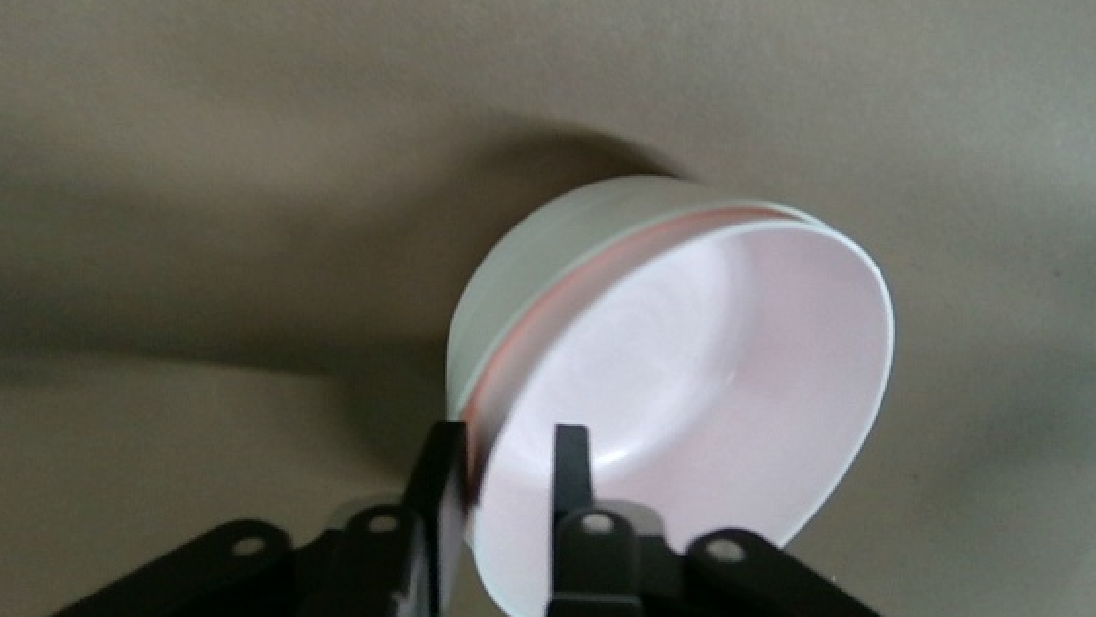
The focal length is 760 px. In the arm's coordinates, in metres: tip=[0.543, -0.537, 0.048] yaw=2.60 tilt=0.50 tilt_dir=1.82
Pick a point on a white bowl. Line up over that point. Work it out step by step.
White bowl: pixel (541, 262)
Going straight down, the gripper lands at: (452, 371)
Gap right in the image: about 0.016 m
Gap up in the image: about 0.045 m
Image right, in the arm's axes = (cos(yaw), sin(yaw)) = (cos(2.60), sin(2.60)) = (-0.857, 0.516)
Image up, in the arm's axes = (-sin(yaw), cos(yaw)) = (-0.516, -0.857)
Move = gap right * image right + gap up * image up = 0.016 * (-0.857, 0.516) + 0.045 * (-0.516, -0.857) = (-0.037, -0.030) m
Goal = tip + move = (0.543, -0.537) + (-0.037, -0.030) = (0.506, -0.567) m
Length of the move = sqrt((-0.037)^2 + (-0.030)^2) = 0.048 m
Lined up before the move (within 0.02 m)? 0.048 >= 0.02, so no
